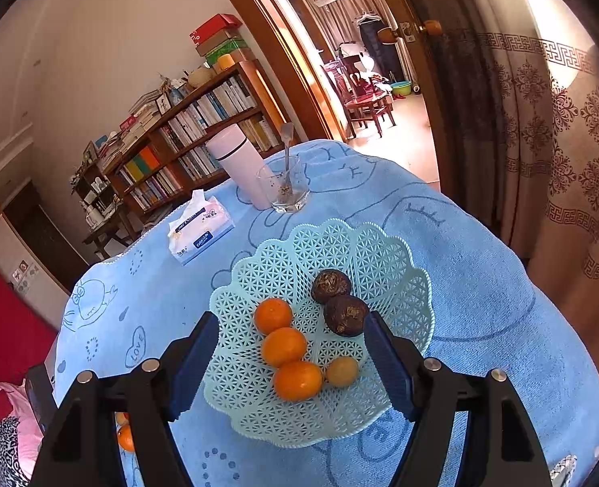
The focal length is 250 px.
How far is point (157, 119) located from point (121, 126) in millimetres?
380

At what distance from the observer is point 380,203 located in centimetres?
31.6

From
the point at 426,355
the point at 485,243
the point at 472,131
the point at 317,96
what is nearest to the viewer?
the point at 426,355

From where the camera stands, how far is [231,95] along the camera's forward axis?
114.0cm

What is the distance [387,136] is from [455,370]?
2.680 meters

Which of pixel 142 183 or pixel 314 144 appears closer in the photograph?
pixel 314 144

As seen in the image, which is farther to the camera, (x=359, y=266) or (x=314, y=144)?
(x=314, y=144)

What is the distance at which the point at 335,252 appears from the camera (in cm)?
26.6

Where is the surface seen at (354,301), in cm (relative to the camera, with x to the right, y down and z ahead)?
(4.9, 5.1, 21.6)

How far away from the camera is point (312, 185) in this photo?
430 millimetres

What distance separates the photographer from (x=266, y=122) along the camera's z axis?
119.5 cm

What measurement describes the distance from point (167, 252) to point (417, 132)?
2580 millimetres

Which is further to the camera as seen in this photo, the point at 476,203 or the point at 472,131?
the point at 476,203

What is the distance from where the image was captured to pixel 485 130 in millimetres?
682

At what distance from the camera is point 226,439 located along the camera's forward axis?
0.178 meters

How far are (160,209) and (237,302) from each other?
2.015 metres

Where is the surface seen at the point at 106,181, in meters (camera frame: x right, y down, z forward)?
(-2.003, -0.675, 1.958)

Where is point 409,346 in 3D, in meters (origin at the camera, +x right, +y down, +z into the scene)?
(0.043, 0.040, 0.084)

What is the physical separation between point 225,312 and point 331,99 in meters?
2.689

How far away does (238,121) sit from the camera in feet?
4.019

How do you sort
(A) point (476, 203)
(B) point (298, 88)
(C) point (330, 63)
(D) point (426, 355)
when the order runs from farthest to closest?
(C) point (330, 63), (B) point (298, 88), (A) point (476, 203), (D) point (426, 355)

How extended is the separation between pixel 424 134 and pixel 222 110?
6.453ft

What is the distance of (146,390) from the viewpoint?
5.7 cm
